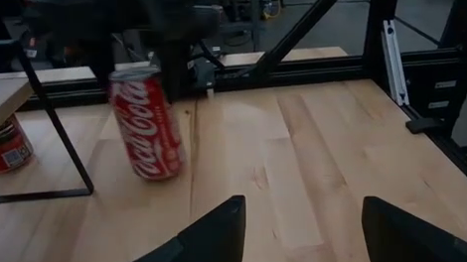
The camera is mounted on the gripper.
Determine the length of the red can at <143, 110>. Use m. 0.128 meters
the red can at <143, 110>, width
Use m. 0.062 meters
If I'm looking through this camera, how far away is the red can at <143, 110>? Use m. 0.336 meters
